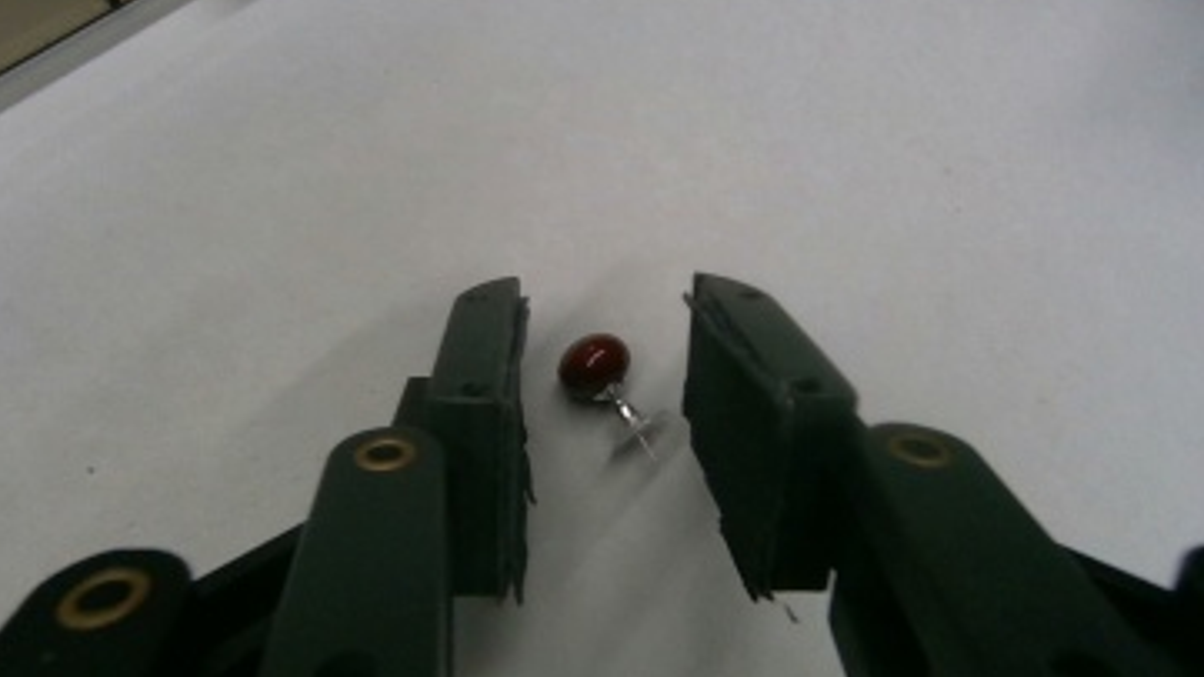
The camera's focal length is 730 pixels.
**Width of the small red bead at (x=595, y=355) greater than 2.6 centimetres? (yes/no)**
No.

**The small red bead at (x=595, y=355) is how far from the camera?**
Approximately 10.8 centimetres.

